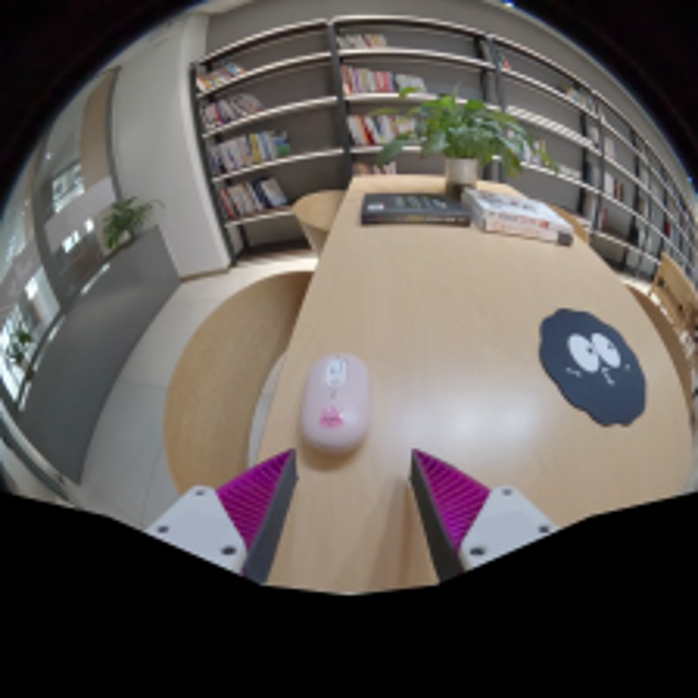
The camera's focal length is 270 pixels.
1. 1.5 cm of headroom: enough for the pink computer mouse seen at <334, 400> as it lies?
No
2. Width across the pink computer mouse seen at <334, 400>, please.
It's about 5.3 cm across.
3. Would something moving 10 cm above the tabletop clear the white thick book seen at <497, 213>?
Yes
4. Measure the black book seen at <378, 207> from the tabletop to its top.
It stands 3.2 cm high.
